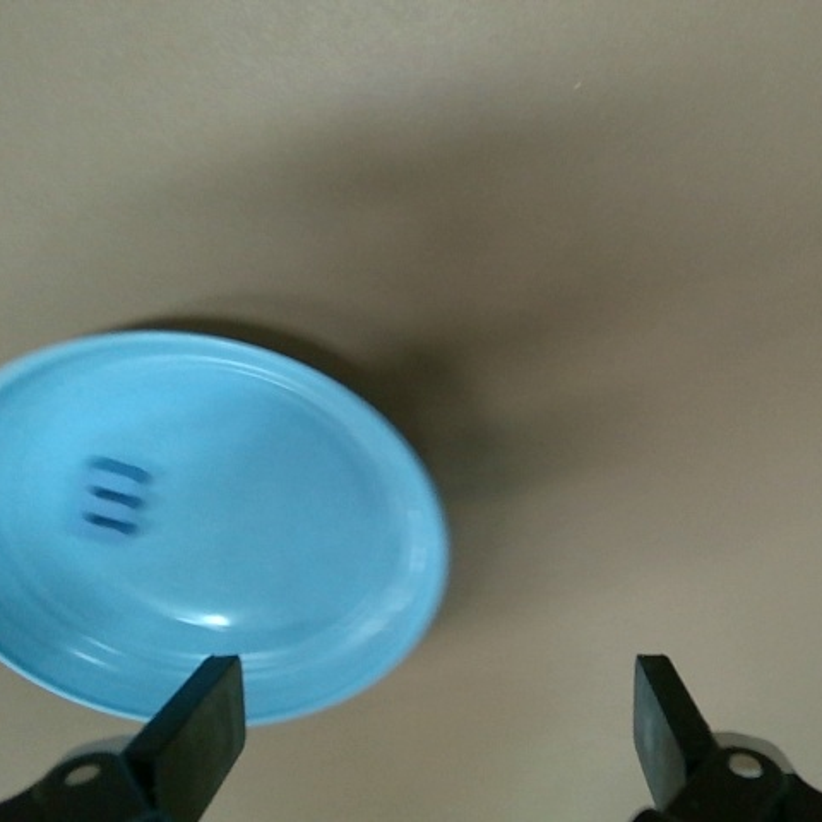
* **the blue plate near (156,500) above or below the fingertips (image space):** above
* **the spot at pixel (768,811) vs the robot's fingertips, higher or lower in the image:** lower
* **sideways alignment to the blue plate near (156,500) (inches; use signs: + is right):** -4.9
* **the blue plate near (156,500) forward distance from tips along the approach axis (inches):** 4.4
